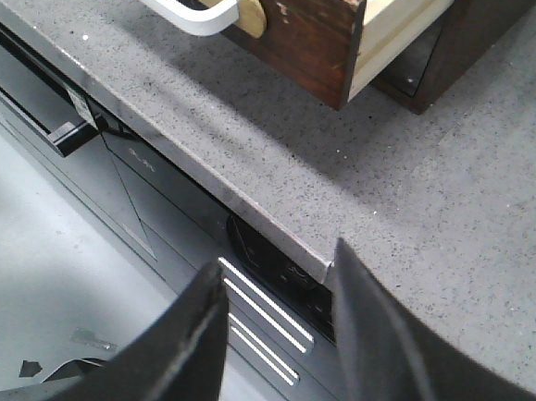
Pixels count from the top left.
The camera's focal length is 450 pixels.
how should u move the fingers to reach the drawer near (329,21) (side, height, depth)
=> Right by 2.5cm, up by 5.9cm, forward by 15.6cm.
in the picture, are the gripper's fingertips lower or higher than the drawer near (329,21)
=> Lower.
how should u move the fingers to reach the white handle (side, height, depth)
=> Left by 4.8cm, up by 5.7cm, forward by 18.2cm.
